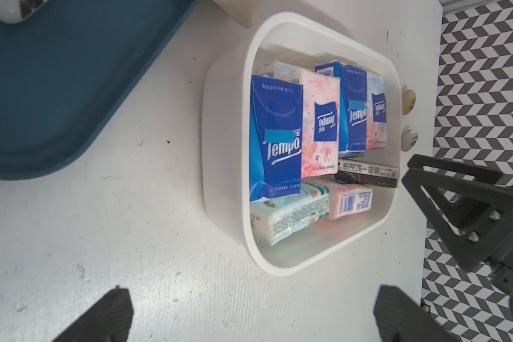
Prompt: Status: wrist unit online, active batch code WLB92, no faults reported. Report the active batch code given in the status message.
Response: WLB92

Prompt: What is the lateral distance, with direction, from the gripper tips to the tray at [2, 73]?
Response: Approximately 11.2 cm left.

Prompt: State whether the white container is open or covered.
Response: Open

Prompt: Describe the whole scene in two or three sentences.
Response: A white, rounded container holding several packs of tissues, some blue and some pink and white, sits on a worn white surface. Part of a dark blue tray is visible at the upper left, and a black and white geometric pattern runs along the right side. Dark gripper parts reach into the view from the edges.

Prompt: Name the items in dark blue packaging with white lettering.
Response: Tempo tissue packs

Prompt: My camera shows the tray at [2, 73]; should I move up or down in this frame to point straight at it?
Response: Up from the camera's view.

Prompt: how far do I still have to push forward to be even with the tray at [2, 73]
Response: Still 6.5 cm.

